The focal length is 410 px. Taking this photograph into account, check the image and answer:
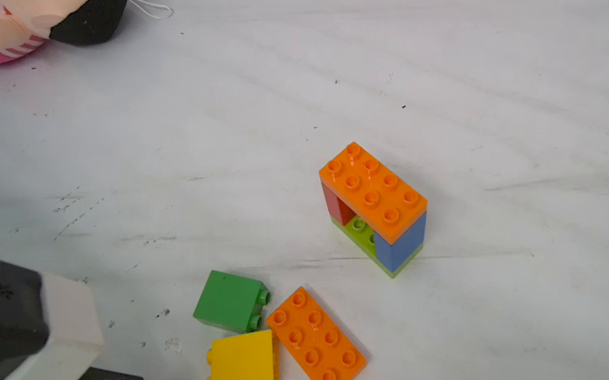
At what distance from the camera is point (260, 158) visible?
1.152 ft

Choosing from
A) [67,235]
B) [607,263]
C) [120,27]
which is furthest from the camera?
[120,27]

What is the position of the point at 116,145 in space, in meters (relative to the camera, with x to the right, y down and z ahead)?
(-0.165, -0.035, 0.391)

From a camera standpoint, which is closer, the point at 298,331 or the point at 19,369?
the point at 19,369

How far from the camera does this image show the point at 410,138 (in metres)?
0.332

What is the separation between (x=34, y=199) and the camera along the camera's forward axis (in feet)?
1.230

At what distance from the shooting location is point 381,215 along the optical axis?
22.8 centimetres

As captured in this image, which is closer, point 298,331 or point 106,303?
point 298,331

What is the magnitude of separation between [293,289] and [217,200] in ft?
0.326

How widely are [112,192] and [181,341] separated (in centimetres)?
14.5

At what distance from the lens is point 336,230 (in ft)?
0.984

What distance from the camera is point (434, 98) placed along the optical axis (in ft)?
1.148

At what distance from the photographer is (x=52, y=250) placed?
342 millimetres

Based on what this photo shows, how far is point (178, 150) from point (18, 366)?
0.842ft

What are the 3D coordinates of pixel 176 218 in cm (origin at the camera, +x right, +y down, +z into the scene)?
(-9.8, 2.2, 33.4)

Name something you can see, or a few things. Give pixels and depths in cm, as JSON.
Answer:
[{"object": "small arch", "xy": [373, 201], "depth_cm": 23.6}]

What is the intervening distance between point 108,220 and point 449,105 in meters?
0.295

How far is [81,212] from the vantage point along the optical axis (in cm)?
35.7
